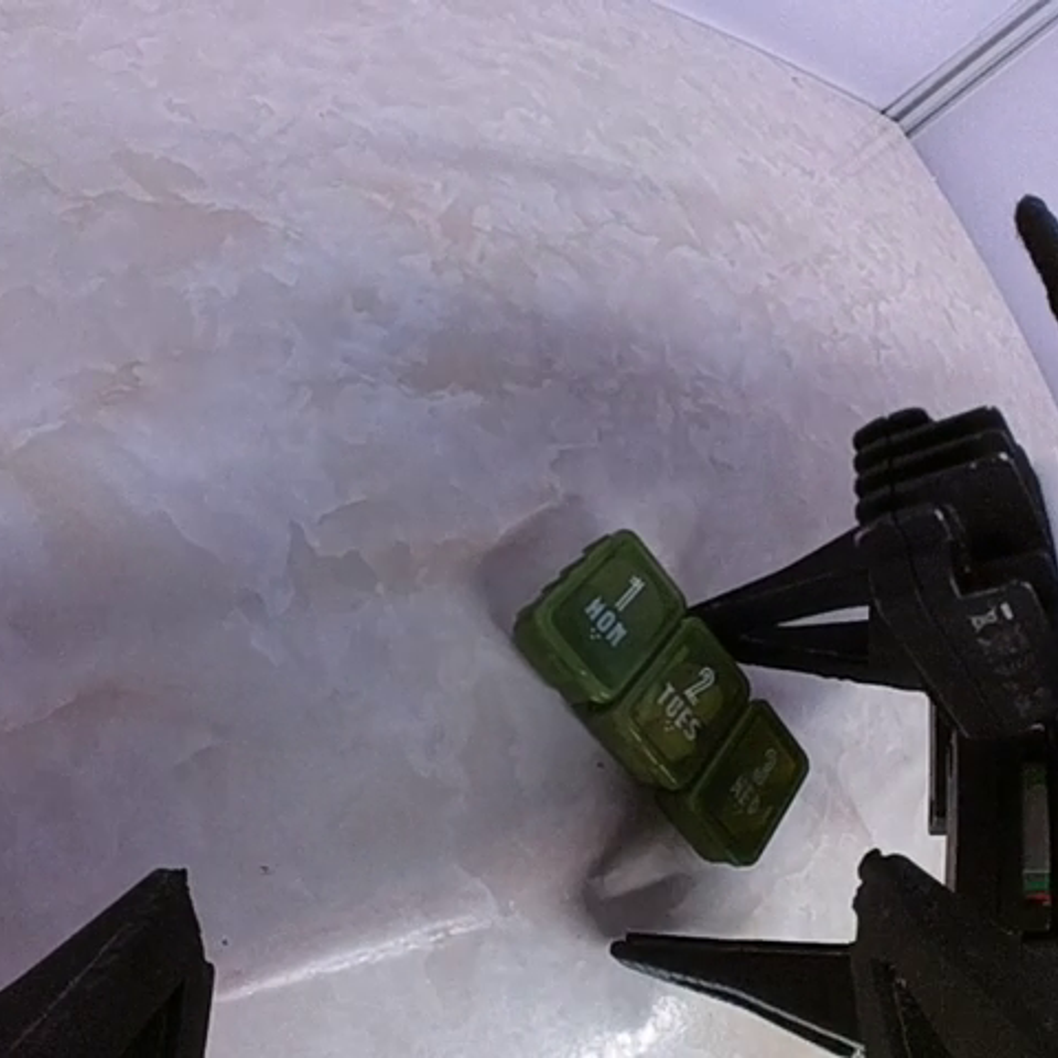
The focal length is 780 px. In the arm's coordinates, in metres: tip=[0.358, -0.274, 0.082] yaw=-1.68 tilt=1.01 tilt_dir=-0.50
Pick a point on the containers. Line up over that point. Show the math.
Containers: pixel (662, 706)
Where the gripper would land: (348, 899)
Offset right in the picture ≈ 0.069 m
Offset up in the picture ≈ 0.045 m
Picture right, in the arm's axes = (cos(yaw), sin(yaw)) = (cos(-1.68), sin(-1.68)) = (-0.109, -0.994)
Picture up, in the arm's axes = (-sin(yaw), cos(yaw)) = (0.994, -0.109)
Move = offset right × picture right + offset up × picture up = 0.069 × (-0.109, -0.994) + 0.045 × (0.994, -0.109) = (0.037, -0.073) m
Target = tip + move = (0.358, -0.274) + (0.037, -0.073) = (0.395, -0.347) m
Distance to move = √(0.037² + (-0.073)²) = 0.082 m
Lined up already (within 0.02 m)? 0.082 ≥ 0.02, so no
